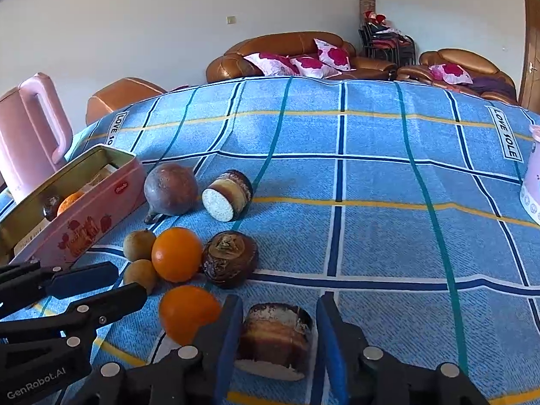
Input: How wide must the gripper open to fit around the dark brown fruit at pixel (230, 255)? Tell me briefly.
Output: Looks like 3.5 cm.
Input: Can you tell me which is farther away, the purple-brown fruit at pixel (170, 189) or the kiwi-like fruit at pixel (141, 272)? Tell me briefly.
Output: The purple-brown fruit is deeper.
